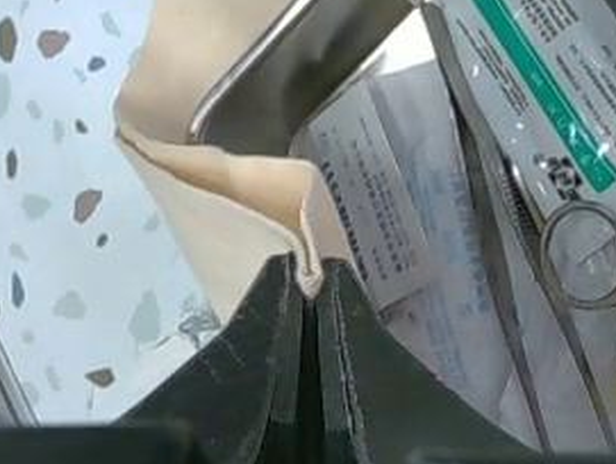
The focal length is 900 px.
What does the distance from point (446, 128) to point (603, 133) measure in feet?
0.17

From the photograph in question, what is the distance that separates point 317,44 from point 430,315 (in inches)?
3.42

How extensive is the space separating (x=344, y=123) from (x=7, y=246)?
0.21 metres

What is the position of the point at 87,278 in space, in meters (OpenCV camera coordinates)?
(-0.093, 0.019, 0.381)

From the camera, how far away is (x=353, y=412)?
8.3 cm

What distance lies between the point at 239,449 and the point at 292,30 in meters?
0.20

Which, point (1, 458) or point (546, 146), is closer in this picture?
point (1, 458)

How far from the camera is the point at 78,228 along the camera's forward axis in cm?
38.3

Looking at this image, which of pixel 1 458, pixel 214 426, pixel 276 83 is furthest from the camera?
pixel 276 83

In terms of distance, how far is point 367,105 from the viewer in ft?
0.88

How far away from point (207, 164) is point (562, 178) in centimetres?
10.9

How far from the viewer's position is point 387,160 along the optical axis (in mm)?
263

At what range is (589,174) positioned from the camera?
0.23 m

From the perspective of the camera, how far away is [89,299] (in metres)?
0.38

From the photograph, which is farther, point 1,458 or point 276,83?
point 276,83

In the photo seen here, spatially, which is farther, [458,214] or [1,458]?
[458,214]

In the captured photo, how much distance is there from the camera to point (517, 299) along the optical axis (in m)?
0.26

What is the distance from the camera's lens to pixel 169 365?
35.2 centimetres

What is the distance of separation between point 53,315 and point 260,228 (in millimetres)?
268

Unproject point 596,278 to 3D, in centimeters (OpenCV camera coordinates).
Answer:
(7.7, 1.2, 23.8)

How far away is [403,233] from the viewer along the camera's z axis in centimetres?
25.9

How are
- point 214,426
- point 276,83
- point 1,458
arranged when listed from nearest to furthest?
point 1,458 < point 214,426 < point 276,83

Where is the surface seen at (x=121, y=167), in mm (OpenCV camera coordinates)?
(-76, -27, 364)
